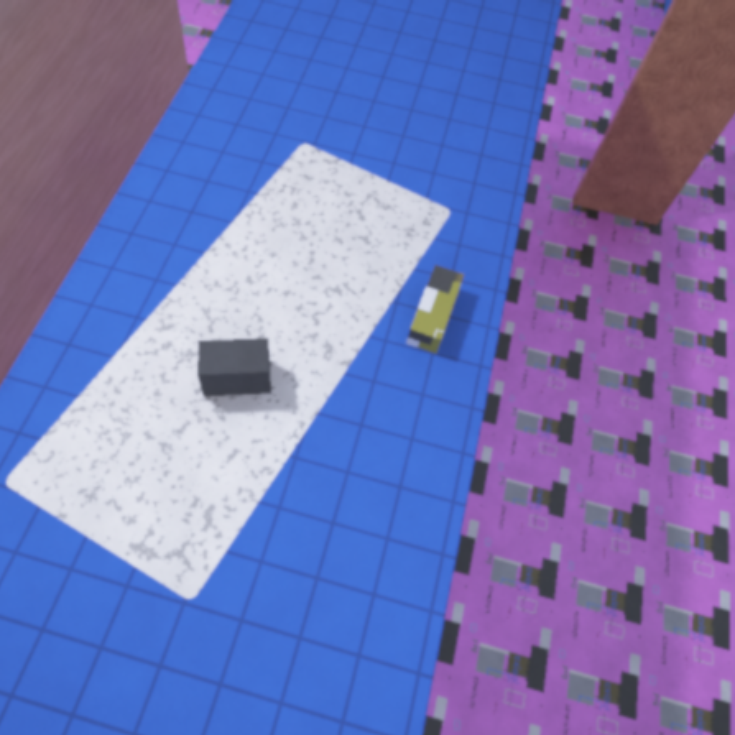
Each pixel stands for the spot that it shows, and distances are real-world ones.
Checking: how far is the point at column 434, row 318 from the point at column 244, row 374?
around 23.7 cm
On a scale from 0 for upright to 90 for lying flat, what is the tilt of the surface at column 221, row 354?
around 90°
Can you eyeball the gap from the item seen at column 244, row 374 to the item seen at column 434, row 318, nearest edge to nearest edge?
around 16.6 cm
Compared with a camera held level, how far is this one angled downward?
around 59°
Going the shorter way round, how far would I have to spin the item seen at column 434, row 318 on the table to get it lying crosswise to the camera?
around 71°
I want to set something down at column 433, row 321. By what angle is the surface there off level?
around 0°
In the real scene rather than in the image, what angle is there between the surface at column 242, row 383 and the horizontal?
around 90°
